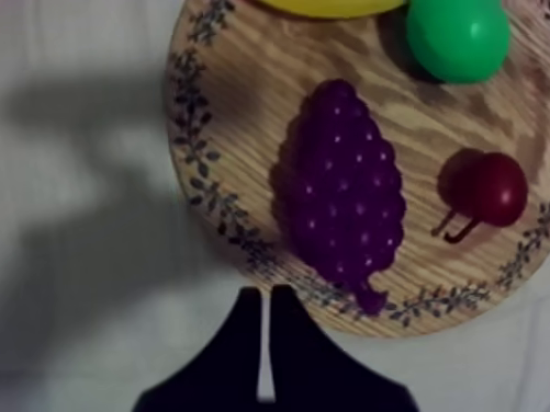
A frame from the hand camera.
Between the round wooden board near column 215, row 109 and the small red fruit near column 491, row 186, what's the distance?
Roughly 180 mm.
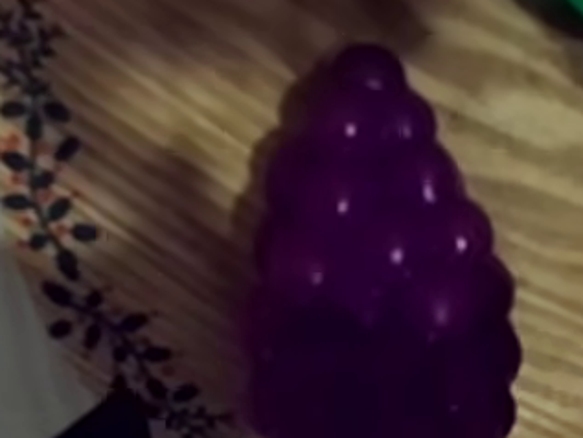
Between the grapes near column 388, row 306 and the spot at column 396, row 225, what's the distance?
Roughly 18 mm.
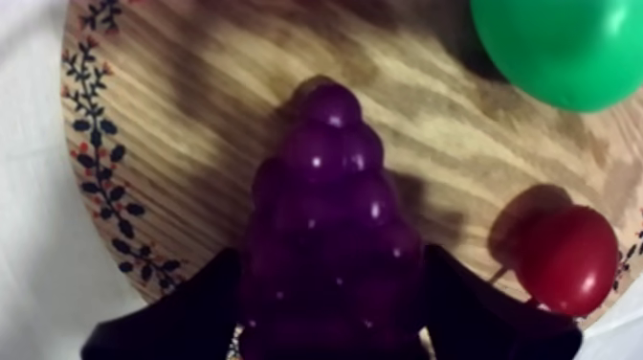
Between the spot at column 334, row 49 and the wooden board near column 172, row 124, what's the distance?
Roughly 65 mm.
